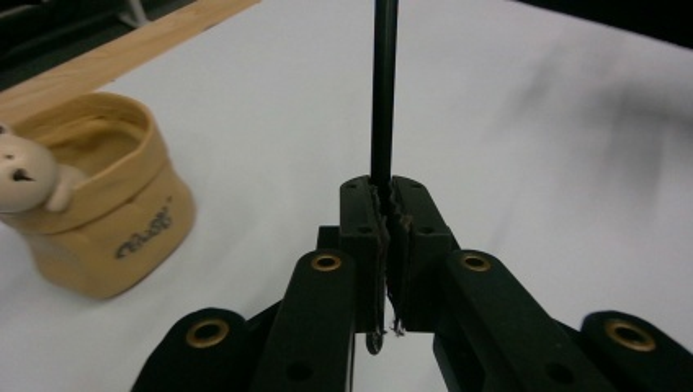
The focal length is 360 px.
(1) Along the viewing direction, how far away is the spot at 164,87? Give it in cm.
Solution: 31.4
(2) Along the viewing direction, how far away is the holder near 102,208? Give it in cm.
Solution: 15.6
(3) Along the viewing direction, how far away is the spot at 528,231? Give it in cm.
Solution: 23.8
(4) Along the viewing direction, how far away is the spot at 116,33? Give it in cm.
Solution: 148.3
